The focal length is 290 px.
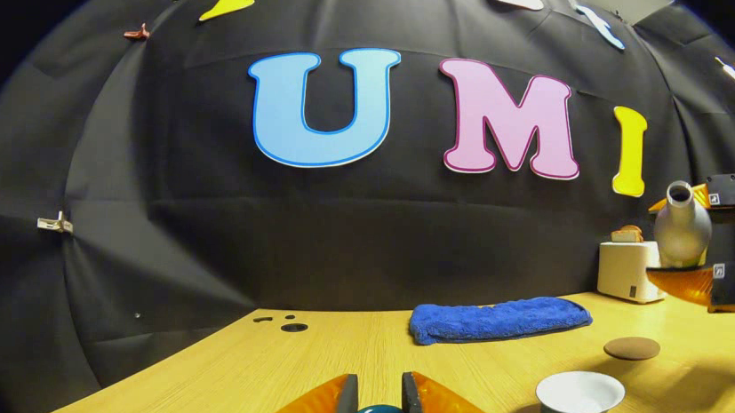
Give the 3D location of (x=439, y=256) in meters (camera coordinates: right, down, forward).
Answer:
(0.155, 0.119, 0.588)

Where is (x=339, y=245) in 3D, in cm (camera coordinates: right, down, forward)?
(-5.8, 9.2, 58.6)

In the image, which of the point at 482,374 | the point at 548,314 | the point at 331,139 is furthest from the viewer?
the point at 331,139

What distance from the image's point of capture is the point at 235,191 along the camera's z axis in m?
0.570

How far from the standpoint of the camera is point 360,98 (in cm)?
57.0

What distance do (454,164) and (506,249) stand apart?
9.71 inches

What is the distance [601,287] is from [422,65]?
80.0 centimetres

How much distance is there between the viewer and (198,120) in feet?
1.828

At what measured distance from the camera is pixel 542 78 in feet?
1.887

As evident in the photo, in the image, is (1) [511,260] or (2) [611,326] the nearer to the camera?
(2) [611,326]

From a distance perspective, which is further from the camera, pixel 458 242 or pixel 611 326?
pixel 458 242

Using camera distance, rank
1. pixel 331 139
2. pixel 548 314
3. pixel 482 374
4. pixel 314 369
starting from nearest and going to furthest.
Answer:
1. pixel 482 374
2. pixel 314 369
3. pixel 548 314
4. pixel 331 139

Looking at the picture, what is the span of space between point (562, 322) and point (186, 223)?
0.805 meters

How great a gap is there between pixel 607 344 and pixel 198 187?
0.847m

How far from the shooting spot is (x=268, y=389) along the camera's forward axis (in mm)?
237

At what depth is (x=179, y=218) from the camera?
1.842ft

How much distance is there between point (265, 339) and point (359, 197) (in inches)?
14.13

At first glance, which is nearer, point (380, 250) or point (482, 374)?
point (482, 374)

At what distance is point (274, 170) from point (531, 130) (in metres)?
0.585

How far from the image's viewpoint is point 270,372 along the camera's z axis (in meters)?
0.283

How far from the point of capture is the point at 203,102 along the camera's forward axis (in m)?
0.557

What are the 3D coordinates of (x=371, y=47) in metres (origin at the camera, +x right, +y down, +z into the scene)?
(0.006, -0.431, 0.577)

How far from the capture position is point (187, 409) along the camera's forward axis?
16.3 cm
